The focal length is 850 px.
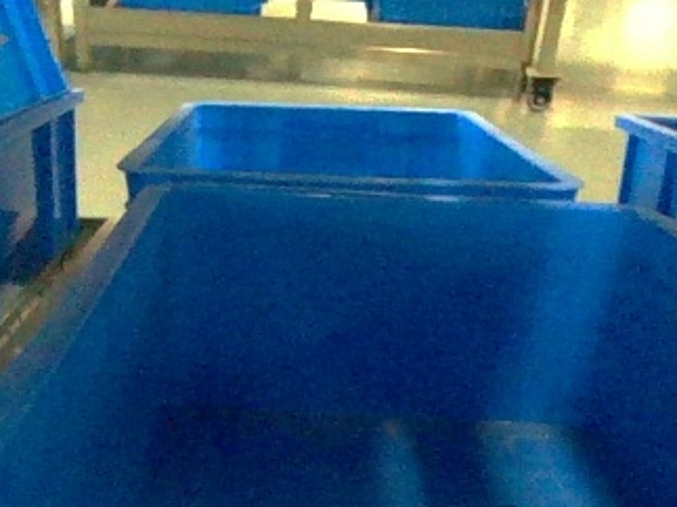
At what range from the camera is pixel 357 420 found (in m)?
0.585

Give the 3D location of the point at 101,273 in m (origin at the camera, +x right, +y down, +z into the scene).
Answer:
(-0.104, 0.009, 0.367)

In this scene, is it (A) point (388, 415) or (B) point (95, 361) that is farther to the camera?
(A) point (388, 415)

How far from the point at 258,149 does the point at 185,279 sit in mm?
465

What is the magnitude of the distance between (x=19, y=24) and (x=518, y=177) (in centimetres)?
50.1

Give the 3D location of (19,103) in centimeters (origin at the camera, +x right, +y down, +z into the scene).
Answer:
(-29.0, -13.6, 77.7)

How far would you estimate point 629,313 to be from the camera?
0.536 metres

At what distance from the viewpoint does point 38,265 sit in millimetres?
830

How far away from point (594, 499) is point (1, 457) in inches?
15.53

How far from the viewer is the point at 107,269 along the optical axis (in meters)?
0.374

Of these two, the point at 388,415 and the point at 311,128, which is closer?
the point at 388,415

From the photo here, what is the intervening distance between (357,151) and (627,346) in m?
0.517

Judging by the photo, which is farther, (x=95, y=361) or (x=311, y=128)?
(x=311, y=128)

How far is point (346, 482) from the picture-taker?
0.514 m

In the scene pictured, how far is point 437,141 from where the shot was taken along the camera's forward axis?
993 millimetres

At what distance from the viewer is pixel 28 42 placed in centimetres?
86.7

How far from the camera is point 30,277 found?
2.628 ft

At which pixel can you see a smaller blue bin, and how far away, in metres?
[346,147], 0.995 metres
